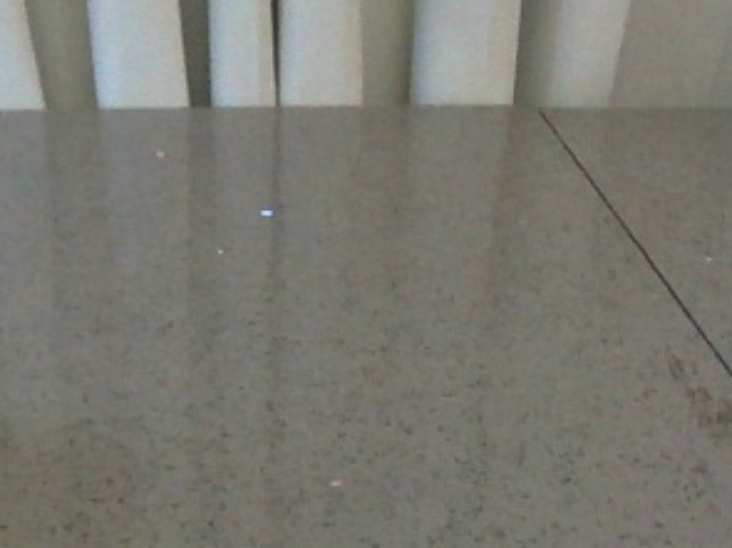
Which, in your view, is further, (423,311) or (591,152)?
(591,152)

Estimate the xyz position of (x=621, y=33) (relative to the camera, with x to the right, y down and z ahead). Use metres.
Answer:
(0.180, -0.172, 0.745)

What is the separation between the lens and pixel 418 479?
357mm

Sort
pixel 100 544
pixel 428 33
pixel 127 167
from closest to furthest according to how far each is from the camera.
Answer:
1. pixel 100 544
2. pixel 127 167
3. pixel 428 33

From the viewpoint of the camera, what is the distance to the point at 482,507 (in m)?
0.347

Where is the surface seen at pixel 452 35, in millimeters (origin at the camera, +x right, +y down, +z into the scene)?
(59, -167, 716)

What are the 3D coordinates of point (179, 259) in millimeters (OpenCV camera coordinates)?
(-97, -8, 506)

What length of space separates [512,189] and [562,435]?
0.242m

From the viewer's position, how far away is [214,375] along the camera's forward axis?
41.2cm

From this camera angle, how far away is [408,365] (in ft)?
1.394

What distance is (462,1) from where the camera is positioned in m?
0.702

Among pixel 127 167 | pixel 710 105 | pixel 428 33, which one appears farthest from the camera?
pixel 710 105

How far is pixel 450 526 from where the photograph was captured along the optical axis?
13.25 inches

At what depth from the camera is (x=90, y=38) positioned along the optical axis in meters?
0.724

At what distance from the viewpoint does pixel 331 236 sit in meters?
0.536

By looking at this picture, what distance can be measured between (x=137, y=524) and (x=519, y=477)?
0.137 meters

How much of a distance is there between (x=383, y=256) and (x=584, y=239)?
109 millimetres

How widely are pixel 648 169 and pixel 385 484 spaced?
1.152 ft

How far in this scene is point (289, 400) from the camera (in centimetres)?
39.8

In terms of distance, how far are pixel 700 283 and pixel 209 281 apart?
239 mm

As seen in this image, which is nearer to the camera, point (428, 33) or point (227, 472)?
point (227, 472)

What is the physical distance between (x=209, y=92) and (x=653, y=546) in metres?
0.514

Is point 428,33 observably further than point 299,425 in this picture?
Yes
